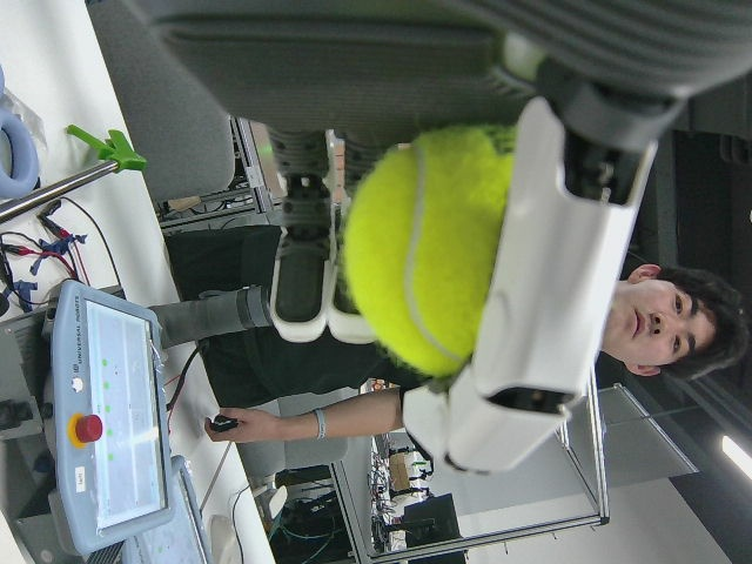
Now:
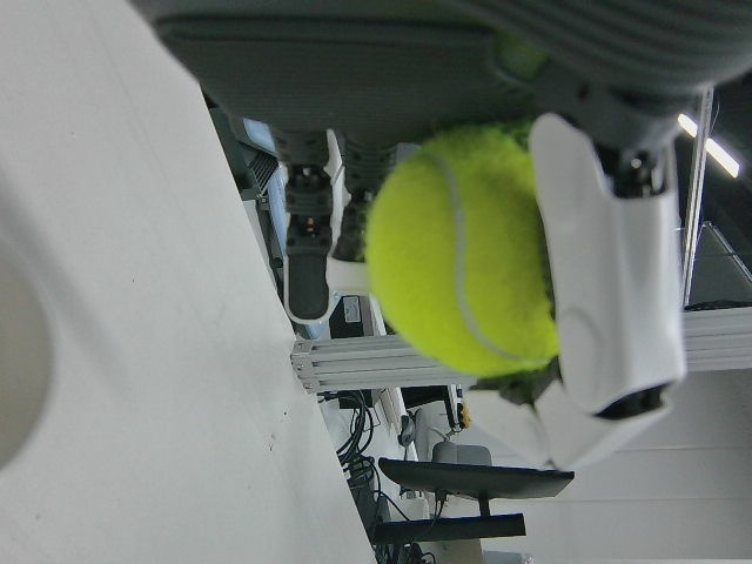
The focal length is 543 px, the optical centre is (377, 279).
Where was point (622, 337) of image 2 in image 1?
moved
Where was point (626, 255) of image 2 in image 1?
moved
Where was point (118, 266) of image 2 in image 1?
out of view
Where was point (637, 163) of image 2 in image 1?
on the gripper
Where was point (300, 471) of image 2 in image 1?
out of view
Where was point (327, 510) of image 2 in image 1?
out of view
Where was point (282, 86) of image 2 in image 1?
on the gripper
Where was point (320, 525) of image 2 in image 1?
out of view
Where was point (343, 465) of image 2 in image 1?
out of view
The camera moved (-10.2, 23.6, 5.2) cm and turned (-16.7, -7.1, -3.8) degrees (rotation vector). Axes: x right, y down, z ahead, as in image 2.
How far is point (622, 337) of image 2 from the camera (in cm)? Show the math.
Same point in image 1: it moved, so can't triangulate
Depth by eye ≈ 9.0 cm
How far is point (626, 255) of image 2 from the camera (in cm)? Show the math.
Same point in image 1: it moved, so can't triangulate
Depth by eye ≈ 8.5 cm
